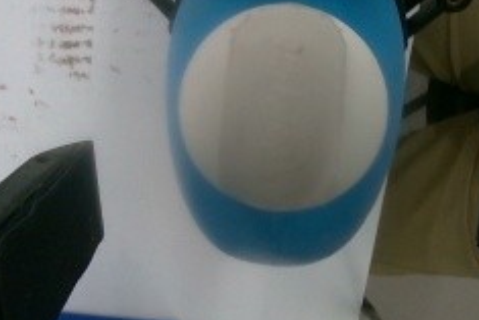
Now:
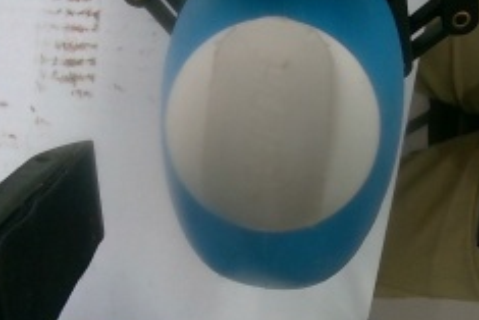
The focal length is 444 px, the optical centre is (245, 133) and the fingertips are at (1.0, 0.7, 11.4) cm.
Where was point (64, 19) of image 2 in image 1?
[60, 1]
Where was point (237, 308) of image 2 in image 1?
[239, 285]
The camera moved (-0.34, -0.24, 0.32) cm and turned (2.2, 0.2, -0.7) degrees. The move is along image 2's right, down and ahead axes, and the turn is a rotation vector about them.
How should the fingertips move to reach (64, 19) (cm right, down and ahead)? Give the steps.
Match in image 1: (60, 1)
Lens distortion: small
Without the rotation = (60, 1) rotated by (-2.2, -0.2, 0.7) degrees = (62, 17)
Parallax in x = 62 − 64 = -2 px, too small to triangulate
Depth ≈ 30.6 cm
Right of the camera = (x − centre x) × depth ÷ focal length = (64 − 245) × 30.6 ÷ 444 = -12.5 cm
Down from the camera = (y − centre y) × depth ÷ focal length = (19 − 133) × 30.6 ÷ 444 = -7.9 cm
From the fingertips = (right, down, depth) − fingertips = (-12.5, -7.9, 30.6) − (1.0, 0.7, 11.4) = (-13.5, -8.6, 19.2) cm
Between the fingers? no
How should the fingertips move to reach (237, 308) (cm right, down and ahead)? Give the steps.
Match in image 1: (239, 285)
Lens distortion: small
Without the rotation = (239, 285) rotated by (-2.2, -0.2, 0.7) degrees = (235, 304)
Parallax in y = 304 − 308 = -4 px, too small to triangulate
Depth ≈ 33.7 cm
Right of the camera = (x − centre x) × depth ÷ focal length = (237 − 245) × 33.7 ÷ 444 = -0.6 cm
Down from the camera = (y − centre y) × depth ÷ focal length = (308 − 133) × 33.7 ÷ 444 = 13.3 cm
From the fingertips = (right, down, depth) − fingertips = (-0.6, 13.3, 33.7) − (1.0, 0.7, 11.4) = (-1.6, 12.6, 22.3) cm
Between the fingers? no
